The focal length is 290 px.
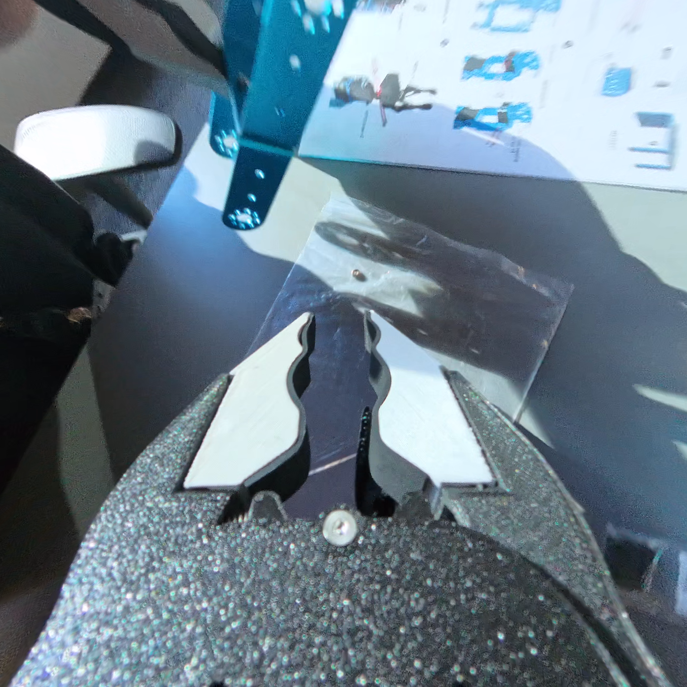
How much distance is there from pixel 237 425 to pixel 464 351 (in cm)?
15.6

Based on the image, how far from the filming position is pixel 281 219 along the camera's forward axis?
215 mm

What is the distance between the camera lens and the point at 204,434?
0.240ft

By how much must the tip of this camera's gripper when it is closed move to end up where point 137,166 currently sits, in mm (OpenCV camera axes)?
(-268, -215, 223)

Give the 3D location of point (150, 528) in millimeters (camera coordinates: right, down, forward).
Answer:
(-37, 35, 55)

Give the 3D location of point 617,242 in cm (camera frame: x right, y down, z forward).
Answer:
(17.7, -6.5, 18.6)

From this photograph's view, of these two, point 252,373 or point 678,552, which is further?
point 678,552

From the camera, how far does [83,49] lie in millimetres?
1068

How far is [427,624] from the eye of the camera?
0.041 m

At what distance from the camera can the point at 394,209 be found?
0.676ft

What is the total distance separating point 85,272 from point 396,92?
1.109 feet

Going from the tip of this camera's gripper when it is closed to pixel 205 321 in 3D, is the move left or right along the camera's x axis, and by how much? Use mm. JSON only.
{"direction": "left", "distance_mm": 100}

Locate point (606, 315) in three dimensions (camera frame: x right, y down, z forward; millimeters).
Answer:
(166, -18, 182)

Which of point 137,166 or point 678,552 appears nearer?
point 678,552

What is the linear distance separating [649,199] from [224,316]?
296mm

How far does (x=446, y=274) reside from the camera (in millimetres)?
196

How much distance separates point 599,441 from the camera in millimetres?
173

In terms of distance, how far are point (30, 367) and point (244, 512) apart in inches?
11.11

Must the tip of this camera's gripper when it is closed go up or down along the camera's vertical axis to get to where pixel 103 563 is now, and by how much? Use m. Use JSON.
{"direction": "down", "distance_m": 0.054}

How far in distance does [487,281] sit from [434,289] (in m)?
0.035

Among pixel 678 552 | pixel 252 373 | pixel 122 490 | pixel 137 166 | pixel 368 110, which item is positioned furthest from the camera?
pixel 137 166

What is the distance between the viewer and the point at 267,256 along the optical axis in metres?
0.212

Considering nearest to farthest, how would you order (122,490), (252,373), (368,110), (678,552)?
1. (122,490)
2. (252,373)
3. (678,552)
4. (368,110)

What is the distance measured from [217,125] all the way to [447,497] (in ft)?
0.707

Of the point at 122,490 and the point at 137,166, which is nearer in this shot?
the point at 122,490

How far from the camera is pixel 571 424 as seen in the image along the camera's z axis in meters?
0.176

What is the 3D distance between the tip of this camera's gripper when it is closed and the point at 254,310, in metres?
0.084
